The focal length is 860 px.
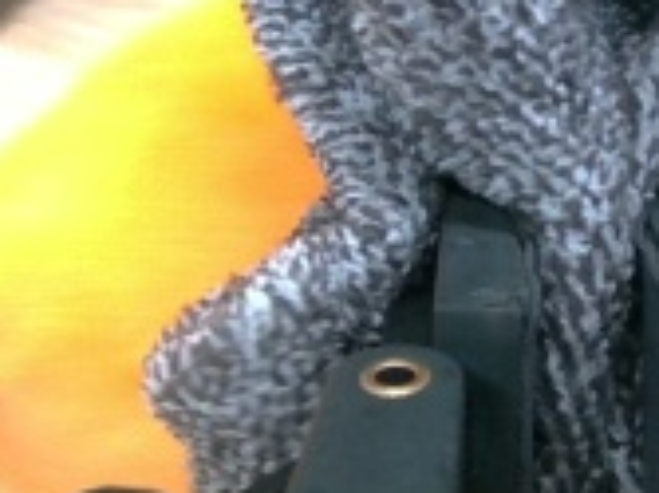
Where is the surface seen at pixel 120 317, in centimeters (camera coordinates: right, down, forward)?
(-2.7, 0.9, 12.1)

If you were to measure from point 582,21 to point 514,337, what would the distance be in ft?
0.105

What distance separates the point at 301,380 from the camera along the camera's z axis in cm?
8.8

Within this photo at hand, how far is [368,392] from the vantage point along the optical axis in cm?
6.8

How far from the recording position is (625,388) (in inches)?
3.33

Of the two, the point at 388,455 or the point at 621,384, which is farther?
the point at 621,384

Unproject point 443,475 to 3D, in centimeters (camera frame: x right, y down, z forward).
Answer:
(0.8, 1.5, 5.9)

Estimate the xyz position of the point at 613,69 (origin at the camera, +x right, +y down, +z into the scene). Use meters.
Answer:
(0.028, -0.018, 0.082)

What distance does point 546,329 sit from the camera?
83 millimetres

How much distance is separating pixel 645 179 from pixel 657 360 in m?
0.019

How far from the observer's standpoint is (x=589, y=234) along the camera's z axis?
82 mm

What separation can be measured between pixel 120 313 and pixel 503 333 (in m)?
0.065

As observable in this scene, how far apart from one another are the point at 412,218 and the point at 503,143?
0.012 m

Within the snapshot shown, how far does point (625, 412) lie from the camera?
0.084 m

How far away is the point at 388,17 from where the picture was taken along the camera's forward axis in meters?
0.079

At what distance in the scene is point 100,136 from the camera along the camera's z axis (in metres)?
0.128

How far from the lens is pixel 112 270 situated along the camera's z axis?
124mm

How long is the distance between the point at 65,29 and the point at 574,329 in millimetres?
259

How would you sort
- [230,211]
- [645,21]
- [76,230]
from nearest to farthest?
1. [645,21]
2. [230,211]
3. [76,230]

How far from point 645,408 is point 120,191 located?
0.070 m

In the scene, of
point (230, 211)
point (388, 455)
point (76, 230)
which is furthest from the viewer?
point (76, 230)

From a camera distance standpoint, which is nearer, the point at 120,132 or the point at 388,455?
the point at 388,455
